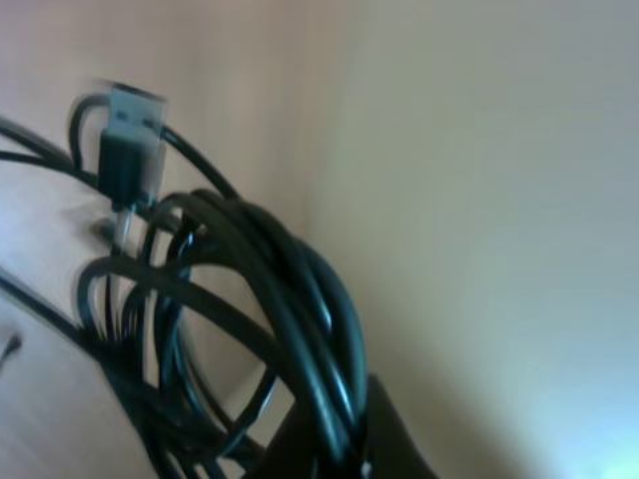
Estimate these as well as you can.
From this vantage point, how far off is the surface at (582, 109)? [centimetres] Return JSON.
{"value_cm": 40.6}
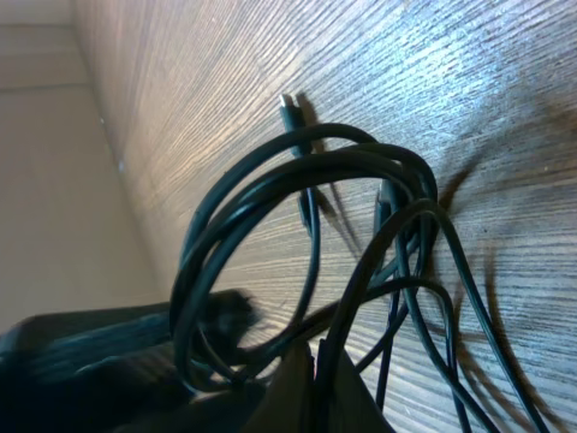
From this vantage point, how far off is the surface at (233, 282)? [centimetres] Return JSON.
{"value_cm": 35.6}
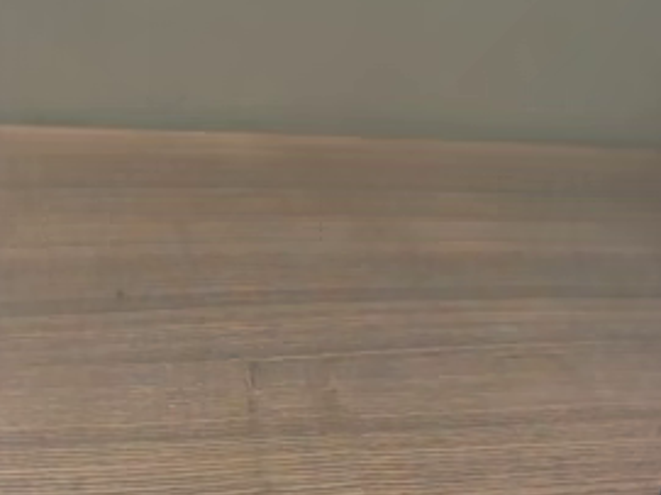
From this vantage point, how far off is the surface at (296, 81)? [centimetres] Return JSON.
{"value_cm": 63.7}
